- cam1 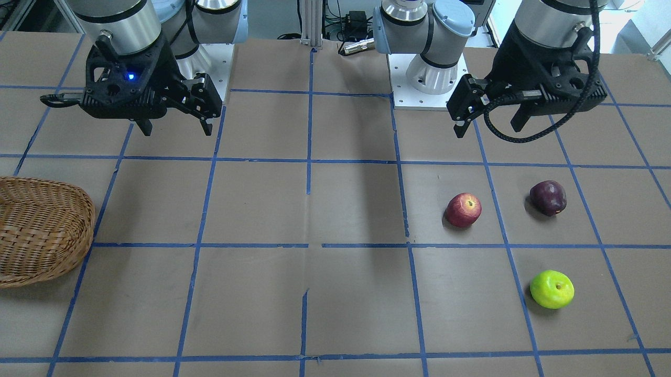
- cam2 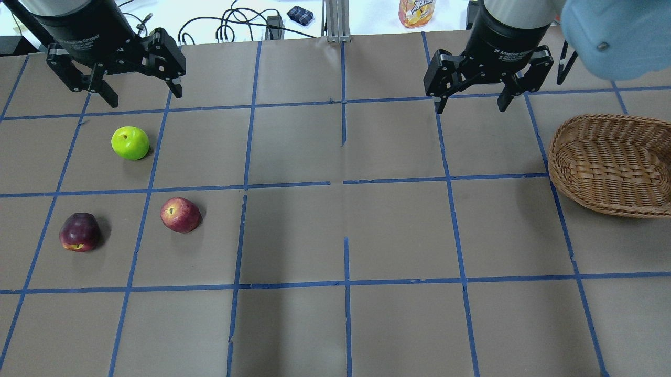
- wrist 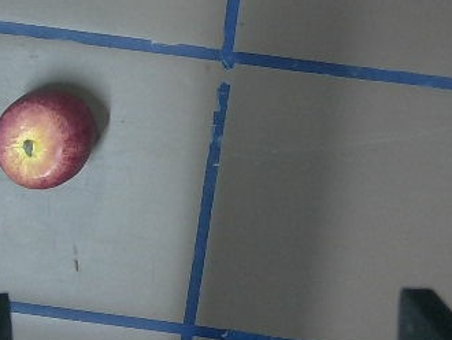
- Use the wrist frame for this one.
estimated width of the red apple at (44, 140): 82 mm
